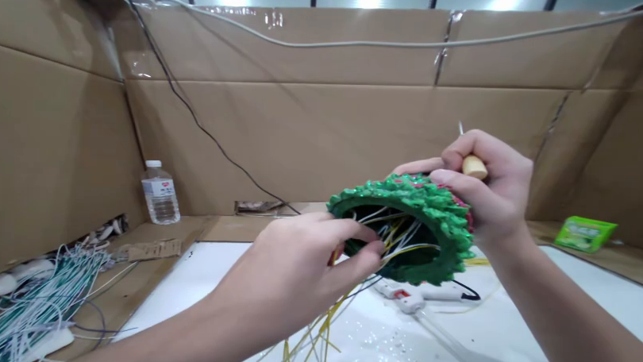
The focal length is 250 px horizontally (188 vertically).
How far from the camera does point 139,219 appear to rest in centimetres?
59.3

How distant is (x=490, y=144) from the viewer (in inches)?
7.28

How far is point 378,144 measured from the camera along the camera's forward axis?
0.66m

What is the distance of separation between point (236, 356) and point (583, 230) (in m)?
0.77

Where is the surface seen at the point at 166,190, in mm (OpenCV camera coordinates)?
(-385, 30, 588)

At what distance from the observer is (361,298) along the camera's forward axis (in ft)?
1.17

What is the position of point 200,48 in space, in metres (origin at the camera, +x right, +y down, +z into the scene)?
(-0.263, -0.372, 0.582)

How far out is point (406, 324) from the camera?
304 mm

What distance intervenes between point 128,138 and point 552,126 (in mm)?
1031

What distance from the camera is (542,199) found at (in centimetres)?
76.0

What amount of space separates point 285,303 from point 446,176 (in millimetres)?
145

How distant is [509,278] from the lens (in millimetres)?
207

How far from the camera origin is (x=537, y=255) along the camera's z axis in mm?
194

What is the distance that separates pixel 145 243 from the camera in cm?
46.8

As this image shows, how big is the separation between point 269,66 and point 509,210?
0.61 m

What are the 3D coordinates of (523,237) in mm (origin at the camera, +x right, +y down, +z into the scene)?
(148, 57, 195)

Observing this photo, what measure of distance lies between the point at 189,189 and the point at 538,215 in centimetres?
99.8
